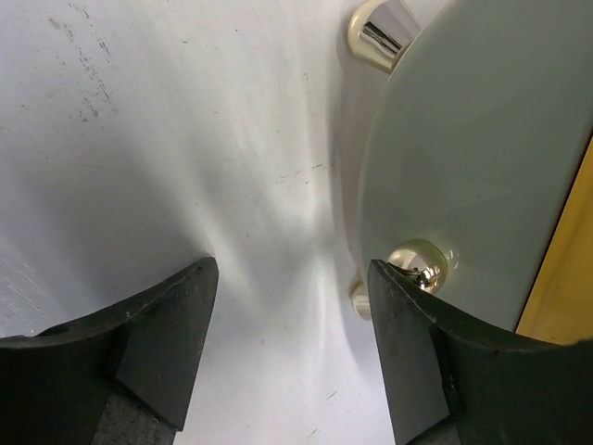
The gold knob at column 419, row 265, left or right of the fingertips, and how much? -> right 0.046 meters
